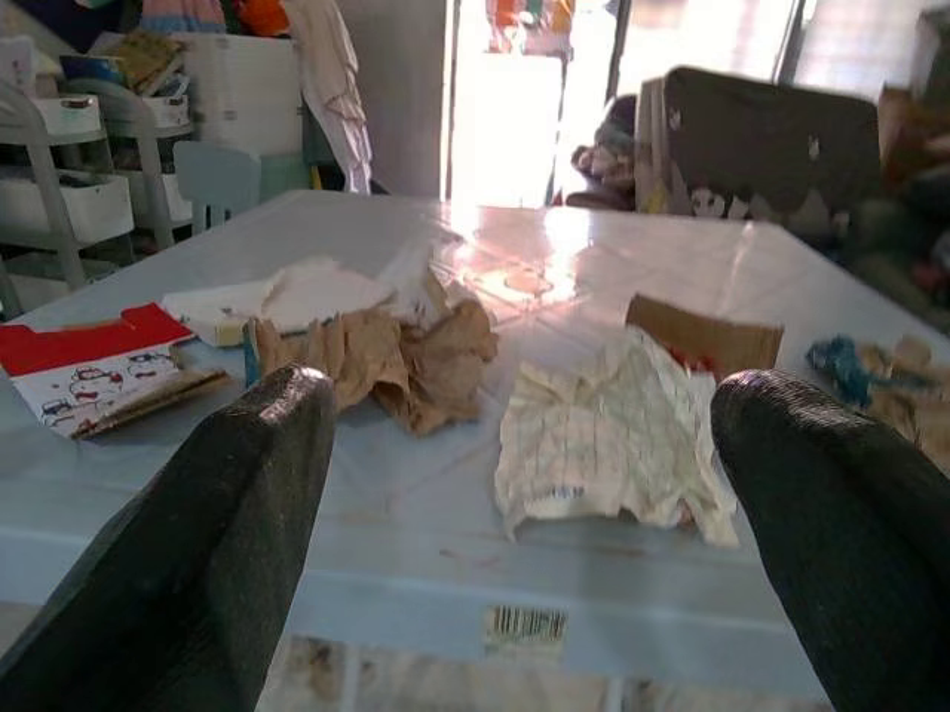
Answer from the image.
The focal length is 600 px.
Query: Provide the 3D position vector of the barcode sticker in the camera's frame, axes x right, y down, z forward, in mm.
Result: (17, 107, 224)
